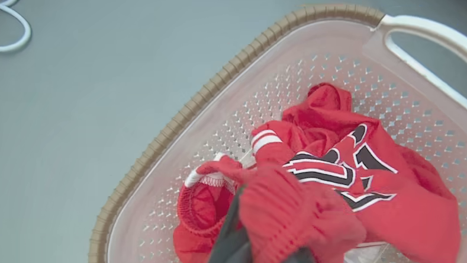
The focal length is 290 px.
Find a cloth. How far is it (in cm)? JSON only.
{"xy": [331, 145], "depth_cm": 27.6}
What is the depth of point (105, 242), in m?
0.204
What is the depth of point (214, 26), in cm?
39.2
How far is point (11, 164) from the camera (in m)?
0.385
